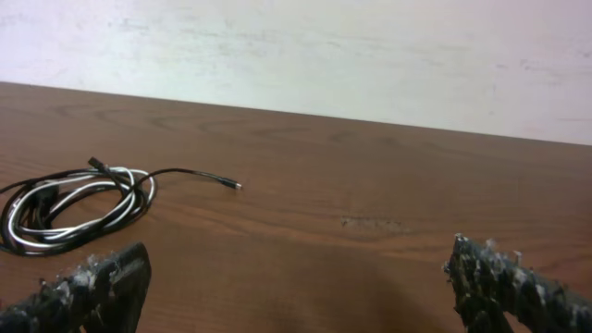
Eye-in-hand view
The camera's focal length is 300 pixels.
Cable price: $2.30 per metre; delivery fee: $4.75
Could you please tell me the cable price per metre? $2.30 per metre
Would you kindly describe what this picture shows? A brown wooden tabletop against a pale wall holds a bundle of black and white cables on the left, with two dark, rough-surfaced gripper fingers at the bottom corners.
Quick one: depth of the pale wall near (371, 46)? Use m. approx. 0.521 m
Compute the depth of the point at (303, 261) in camera coordinates. Use m. approx. 0.300 m
Find the depth of the point at (69, 52). Use m. approx. 0.599 m
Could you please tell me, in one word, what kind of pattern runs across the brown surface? Woodgrain
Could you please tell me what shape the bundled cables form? They are wound into a rounded, looped coil.
Out of the point at (245, 265) and the point at (408, 121), which is closer in? the point at (245, 265)
